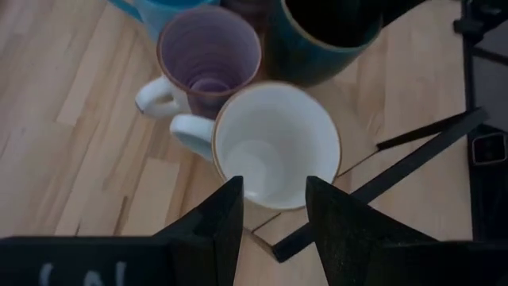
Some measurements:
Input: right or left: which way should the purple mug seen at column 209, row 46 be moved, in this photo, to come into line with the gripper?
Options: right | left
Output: right
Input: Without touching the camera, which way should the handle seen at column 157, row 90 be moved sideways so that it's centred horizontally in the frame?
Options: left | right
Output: right
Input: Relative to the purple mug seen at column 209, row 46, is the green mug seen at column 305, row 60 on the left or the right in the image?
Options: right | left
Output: right
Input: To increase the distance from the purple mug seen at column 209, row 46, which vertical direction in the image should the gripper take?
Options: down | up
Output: down
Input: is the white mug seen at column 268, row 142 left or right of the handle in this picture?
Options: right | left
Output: right
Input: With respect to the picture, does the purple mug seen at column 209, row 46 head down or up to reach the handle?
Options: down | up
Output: down
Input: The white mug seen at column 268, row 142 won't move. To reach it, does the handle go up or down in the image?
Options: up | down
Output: down
